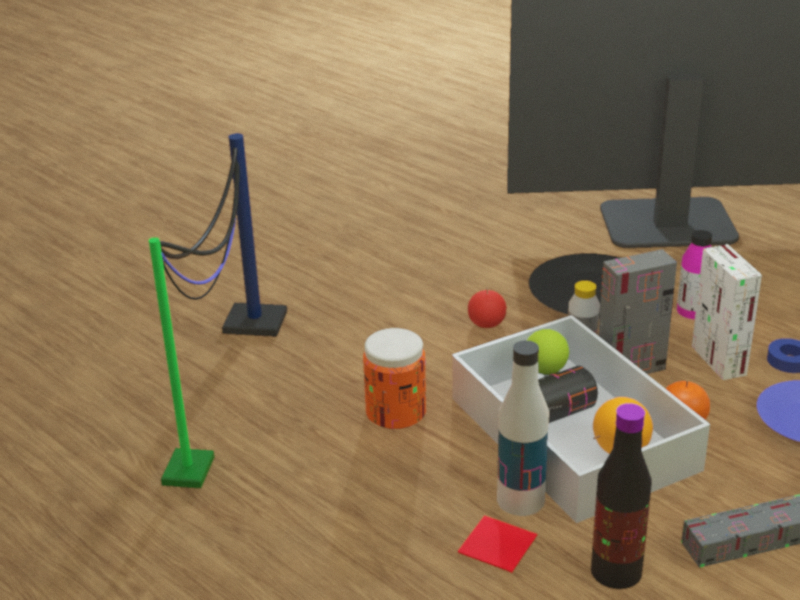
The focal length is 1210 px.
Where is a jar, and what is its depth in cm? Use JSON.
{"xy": [394, 378], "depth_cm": 161.1}
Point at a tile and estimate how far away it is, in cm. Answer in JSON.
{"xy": [497, 543], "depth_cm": 146.0}
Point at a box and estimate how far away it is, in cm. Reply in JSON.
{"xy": [638, 307], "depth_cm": 168.7}
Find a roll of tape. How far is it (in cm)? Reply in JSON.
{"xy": [781, 353], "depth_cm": 176.0}
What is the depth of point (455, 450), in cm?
161.9
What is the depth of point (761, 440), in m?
1.620
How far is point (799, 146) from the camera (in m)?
2.070
